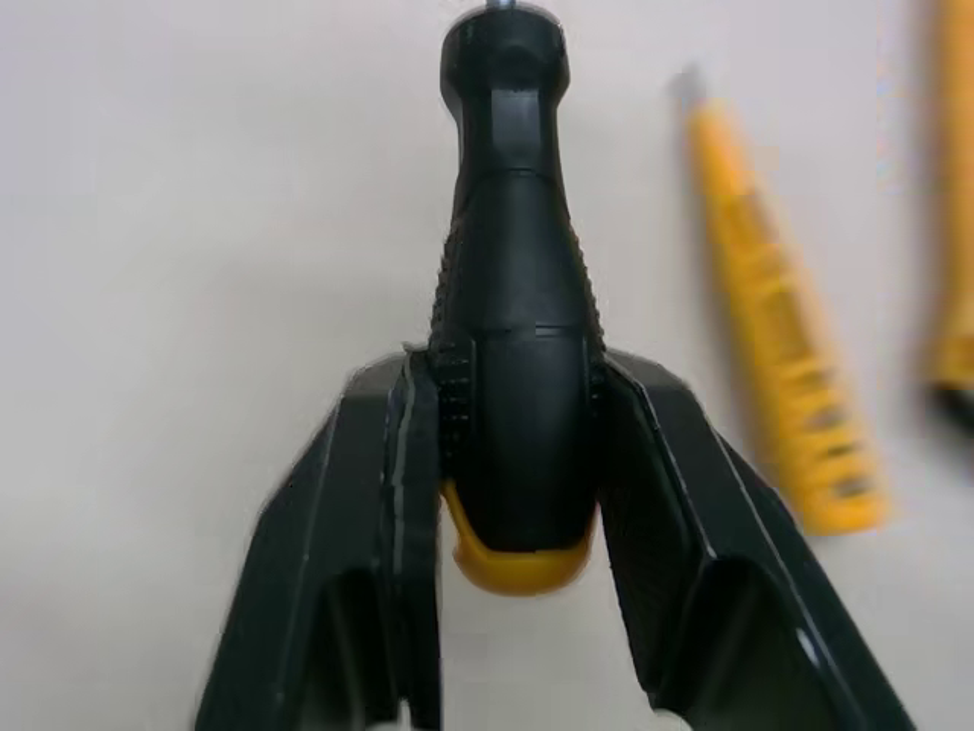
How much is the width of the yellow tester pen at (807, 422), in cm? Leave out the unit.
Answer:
1.8
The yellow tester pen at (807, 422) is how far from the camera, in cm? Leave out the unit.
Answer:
12.8
